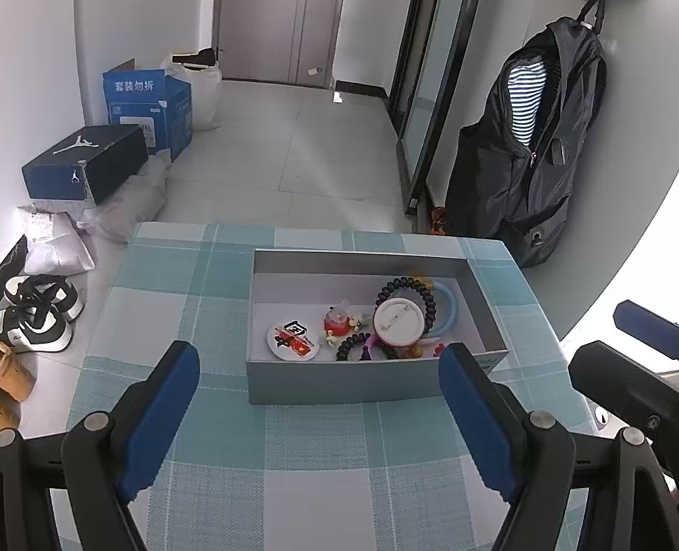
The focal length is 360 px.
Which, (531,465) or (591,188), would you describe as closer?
(531,465)

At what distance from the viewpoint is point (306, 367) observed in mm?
203

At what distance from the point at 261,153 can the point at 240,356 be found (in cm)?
128.0

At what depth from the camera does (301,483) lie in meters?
0.206

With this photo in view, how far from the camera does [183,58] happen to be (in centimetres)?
119.6

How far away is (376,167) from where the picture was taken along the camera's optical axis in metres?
1.457

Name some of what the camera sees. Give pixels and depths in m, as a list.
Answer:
- dark shoebox (87,164): 0.695 m
- checked desk (317,487): 0.206 m
- open grey box (363,382): 0.228 m

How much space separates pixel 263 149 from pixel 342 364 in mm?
1381

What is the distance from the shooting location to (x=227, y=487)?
193 millimetres

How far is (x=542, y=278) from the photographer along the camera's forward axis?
589mm

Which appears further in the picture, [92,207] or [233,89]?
[233,89]

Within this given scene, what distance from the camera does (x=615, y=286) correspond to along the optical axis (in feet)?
1.366

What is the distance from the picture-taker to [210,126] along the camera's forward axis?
1457mm

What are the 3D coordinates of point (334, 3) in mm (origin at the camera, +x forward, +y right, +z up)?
(1804, -2, 1740)

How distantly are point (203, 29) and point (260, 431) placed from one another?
250.4 cm

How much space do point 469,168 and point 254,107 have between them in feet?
5.139

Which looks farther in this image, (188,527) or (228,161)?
(228,161)

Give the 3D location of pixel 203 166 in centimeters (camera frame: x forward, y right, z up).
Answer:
(124.8, -51.9, 41.5)
